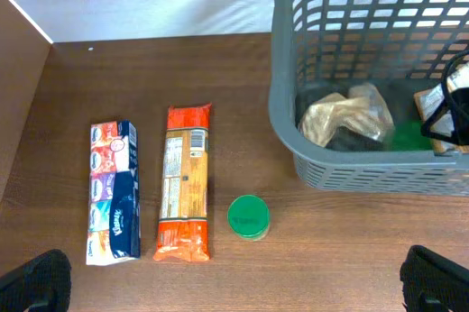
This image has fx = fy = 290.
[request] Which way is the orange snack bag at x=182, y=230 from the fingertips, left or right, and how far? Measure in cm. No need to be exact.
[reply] About 12 centimetres left, I think.
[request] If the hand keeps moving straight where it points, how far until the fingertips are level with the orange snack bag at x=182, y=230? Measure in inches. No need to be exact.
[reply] I'd say 13 inches.
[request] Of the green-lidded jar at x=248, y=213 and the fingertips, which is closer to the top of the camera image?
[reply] The green-lidded jar at x=248, y=213 is nearer the top of the camera image than the fingertips.
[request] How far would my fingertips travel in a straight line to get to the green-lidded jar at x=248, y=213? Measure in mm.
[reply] Distance is 369 millimetres.
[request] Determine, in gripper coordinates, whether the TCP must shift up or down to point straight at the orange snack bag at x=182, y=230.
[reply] In the gripper frame, pointing straight at the orange snack bag at x=182, y=230 requires the gripper to move down.
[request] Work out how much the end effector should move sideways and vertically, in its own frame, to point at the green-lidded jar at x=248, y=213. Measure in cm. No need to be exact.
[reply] Move the gripper 1 centimetre left and 20 centimetres down.
